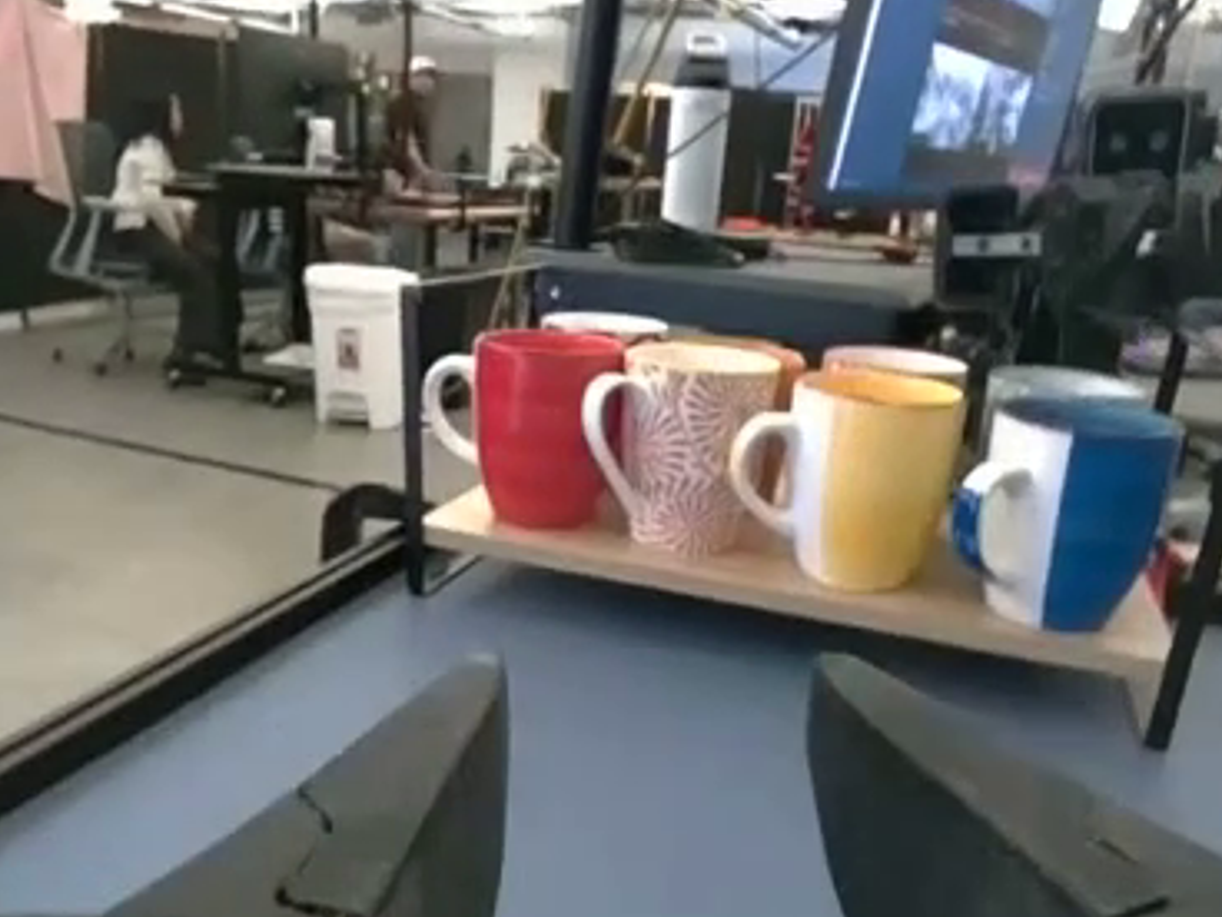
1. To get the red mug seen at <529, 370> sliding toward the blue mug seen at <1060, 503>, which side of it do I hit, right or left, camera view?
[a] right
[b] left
[b]
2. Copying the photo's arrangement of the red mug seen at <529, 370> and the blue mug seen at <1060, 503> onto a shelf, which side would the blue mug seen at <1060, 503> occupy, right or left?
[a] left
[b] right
[b]
